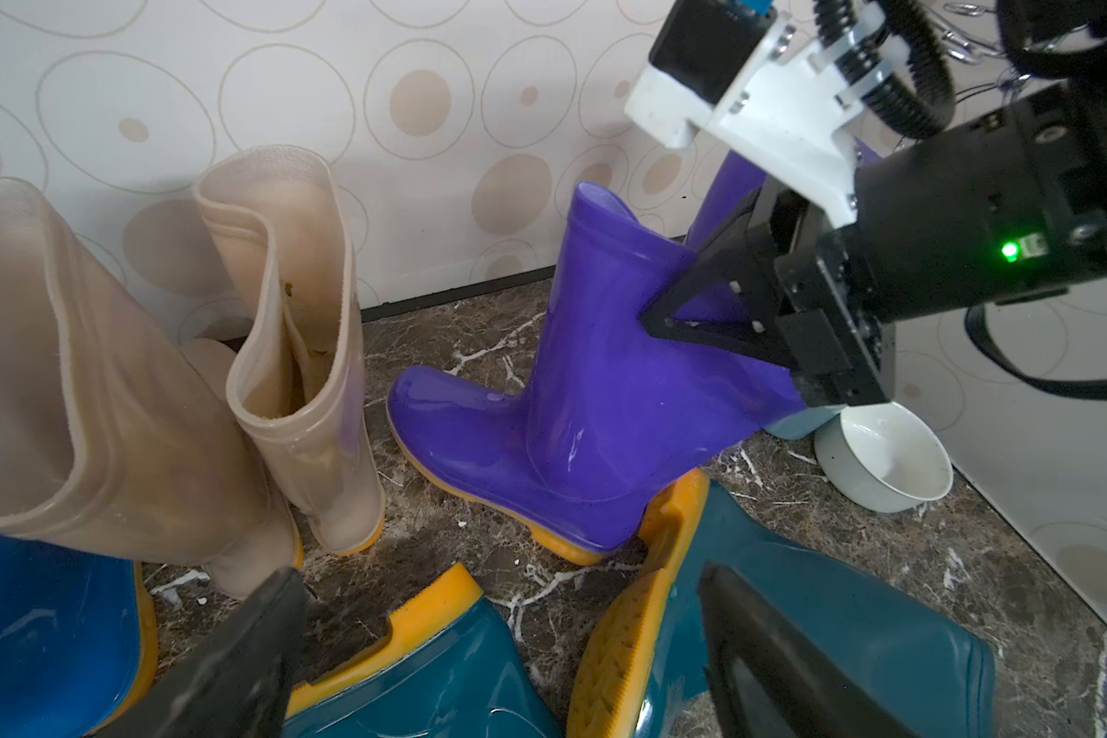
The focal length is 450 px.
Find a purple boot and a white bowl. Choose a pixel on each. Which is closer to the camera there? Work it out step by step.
Purple boot: pixel (631, 407), depth ≈ 27.2 cm
White bowl: pixel (879, 454), depth ≈ 49.2 cm
Depths: 27.2 < 49.2
Closer to the camera: purple boot
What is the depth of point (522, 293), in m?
0.58
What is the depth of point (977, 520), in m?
0.47
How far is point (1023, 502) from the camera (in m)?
0.52
